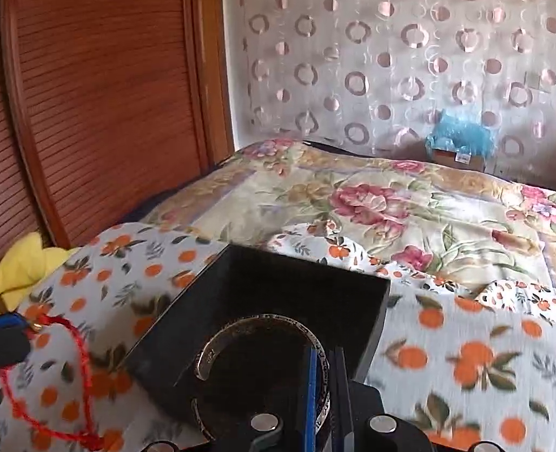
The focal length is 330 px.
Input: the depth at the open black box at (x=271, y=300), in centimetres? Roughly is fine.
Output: around 26 centimetres
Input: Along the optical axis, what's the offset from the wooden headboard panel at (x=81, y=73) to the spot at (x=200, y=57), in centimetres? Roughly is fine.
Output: around 41 centimetres
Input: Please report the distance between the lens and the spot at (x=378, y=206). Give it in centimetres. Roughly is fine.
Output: around 100 centimetres
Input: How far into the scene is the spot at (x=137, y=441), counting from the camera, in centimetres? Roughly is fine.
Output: around 18 centimetres
